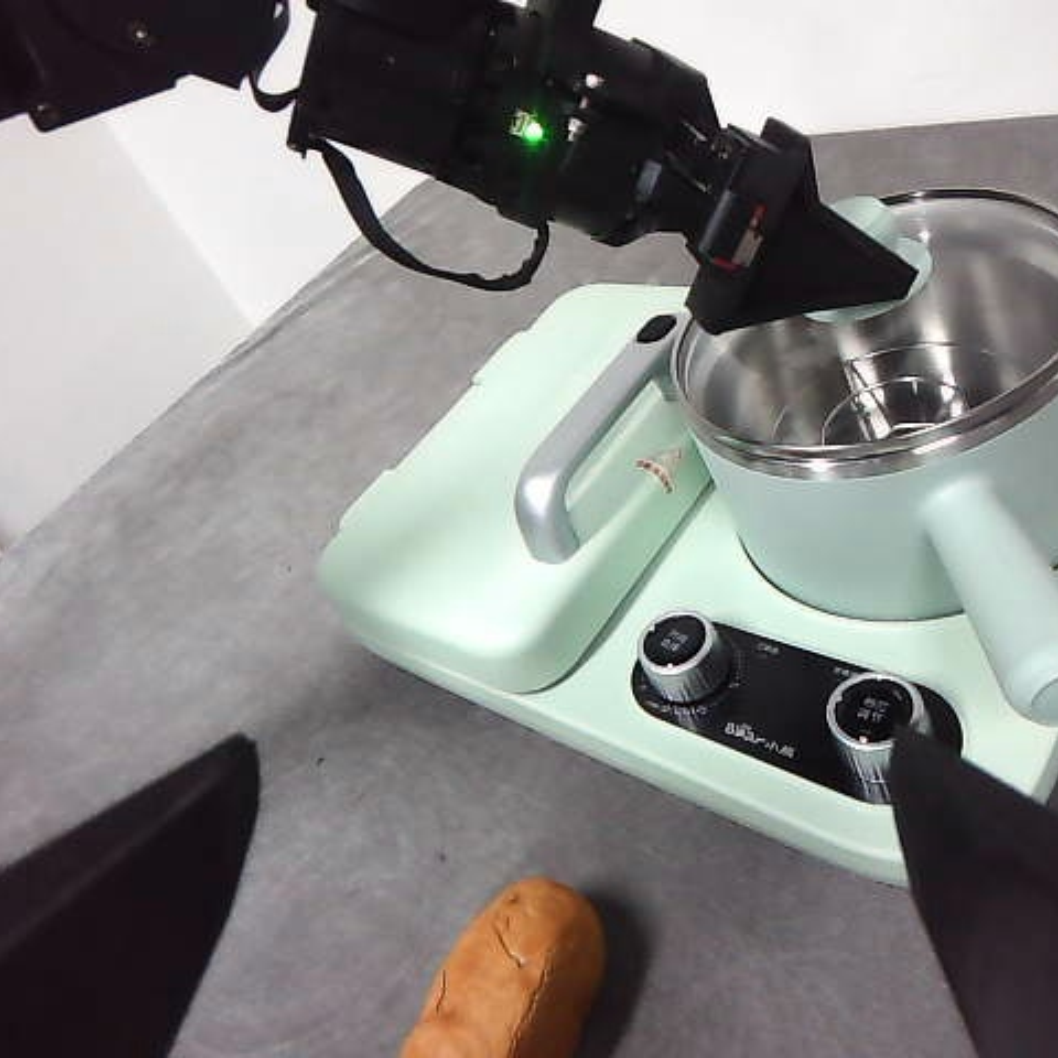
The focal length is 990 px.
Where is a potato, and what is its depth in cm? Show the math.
Location: (514, 970)
Opposite edges: (451, 955), (585, 1022)
Size in the image = sqrt((585 - 451)**2 + (1022 - 955)**2) = 150 px
Actual size ~ 5.6 cm
Distance from the camera = focal length * actual size / size in the image = 990 * 5.6 / 150 = 37.0 cm
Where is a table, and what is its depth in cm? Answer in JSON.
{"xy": [250, 664], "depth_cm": 61.8}
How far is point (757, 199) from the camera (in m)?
0.321
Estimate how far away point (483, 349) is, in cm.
77.9
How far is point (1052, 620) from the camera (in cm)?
28.7
